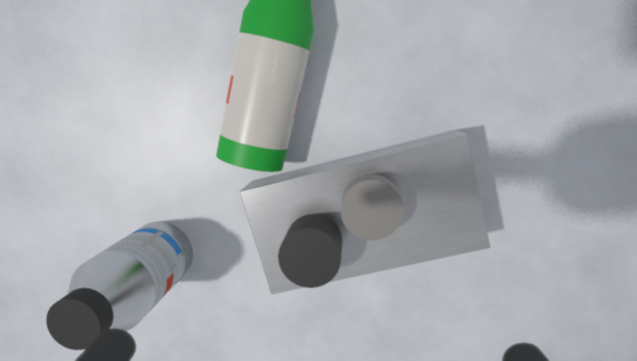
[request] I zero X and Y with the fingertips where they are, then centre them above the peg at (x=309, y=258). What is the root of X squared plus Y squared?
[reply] ~0.028 meters.
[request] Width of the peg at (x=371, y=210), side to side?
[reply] ~0.037 meters.
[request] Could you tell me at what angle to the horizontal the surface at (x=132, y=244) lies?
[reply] ~90 deg.
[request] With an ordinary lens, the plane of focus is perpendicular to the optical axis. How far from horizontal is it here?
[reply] ~12 deg.
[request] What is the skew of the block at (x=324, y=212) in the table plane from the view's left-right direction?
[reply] ~15 deg.
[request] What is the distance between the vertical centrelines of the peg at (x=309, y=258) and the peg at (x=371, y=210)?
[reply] ~0.045 meters.
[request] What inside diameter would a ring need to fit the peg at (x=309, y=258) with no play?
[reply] ~0.037 meters.
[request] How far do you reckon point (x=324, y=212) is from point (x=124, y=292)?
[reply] ~0.128 meters.
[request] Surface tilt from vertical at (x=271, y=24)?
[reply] ~88 deg.
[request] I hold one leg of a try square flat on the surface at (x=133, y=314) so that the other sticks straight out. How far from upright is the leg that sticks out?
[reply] ~61 deg.
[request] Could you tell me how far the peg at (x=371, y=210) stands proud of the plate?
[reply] ~0.019 meters.
